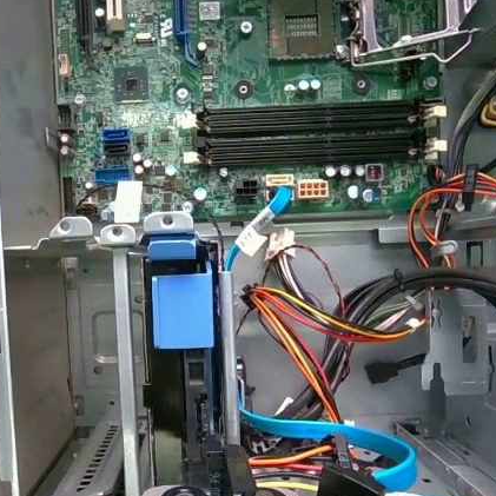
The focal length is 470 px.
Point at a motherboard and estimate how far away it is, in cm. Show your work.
Pixel: (219, 100)
Endpoints: (59, 107), (437, 107)
Span in the image = 437 - 59 = 378 px
Actual span: about 23.1 cm
Depth = focal length * actual span / span in the image = 470 * 23.1 / 378 = 28.7 cm
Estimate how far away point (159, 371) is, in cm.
16.9
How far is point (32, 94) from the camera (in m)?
0.264
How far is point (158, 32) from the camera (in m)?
0.297
